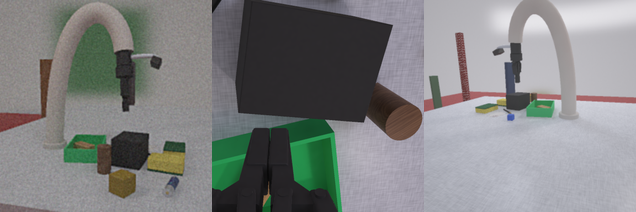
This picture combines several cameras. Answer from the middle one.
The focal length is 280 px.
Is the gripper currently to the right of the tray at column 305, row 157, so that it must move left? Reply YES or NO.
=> NO
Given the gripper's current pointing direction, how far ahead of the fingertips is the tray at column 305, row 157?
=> About 145 millimetres along the axis.
